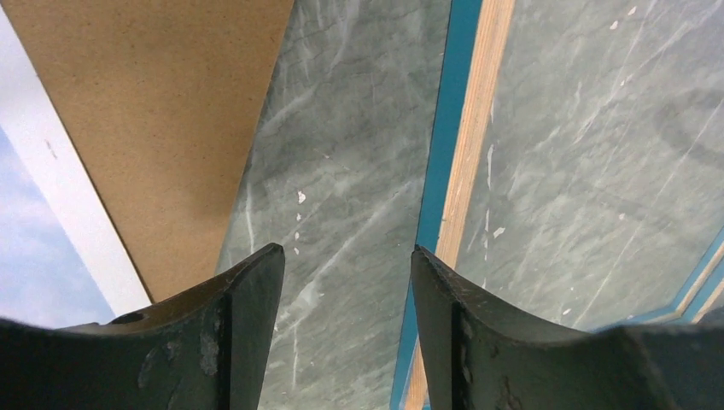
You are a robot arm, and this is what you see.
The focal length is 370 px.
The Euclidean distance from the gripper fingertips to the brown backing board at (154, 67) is 93 millimeters.
